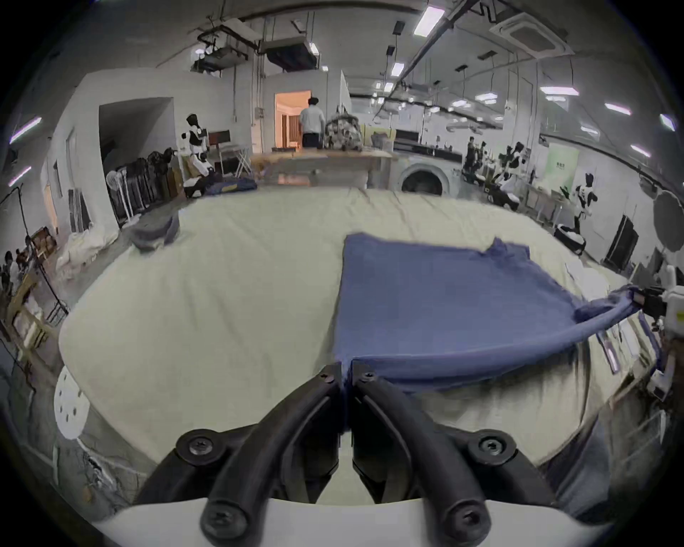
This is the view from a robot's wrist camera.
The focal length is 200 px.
<question>How much distance separates the camera from the spot at pixel x=258, y=292?
(A) 8.9 in (B) 20.2 in (C) 13.4 in (D) 30.3 in</question>
<answer>(C) 13.4 in</answer>
<question>So is the spot at pixel x=338, y=129 further from the camera than 30 in, would you say?
(A) Yes (B) No</question>
<answer>(A) Yes</answer>
<question>What's the distance from my viewpoint to the spot at pixel x=301, y=359?
(A) 10.0 in (B) 5.1 in (C) 14.1 in (D) 7.1 in</question>
<answer>(A) 10.0 in</answer>
<question>How far away from the viewer does the spot at pixel x=336, y=94 sit?
(A) 357.2 in (B) 172.6 in (C) 83.4 in (D) 739.1 in</question>
<answer>(B) 172.6 in</answer>
<question>Along the viewing direction, how far away is the spot at pixel x=346, y=134?
(A) 125.6 in (B) 25.6 in (C) 43.5 in (D) 74.0 in</question>
<answer>(C) 43.5 in</answer>
<question>At what distance from the camera does the spot at pixel x=270, y=242 appear?
(A) 18.6 in (B) 11.3 in (C) 6.9 in (D) 4.2 in</question>
<answer>(A) 18.6 in</answer>
<question>Need depth of the spot at pixel x=213, y=125 from the camera.
(A) 303.2 in (B) 639.9 in (C) 1350.6 in (D) 143.6 in</question>
<answer>(D) 143.6 in</answer>
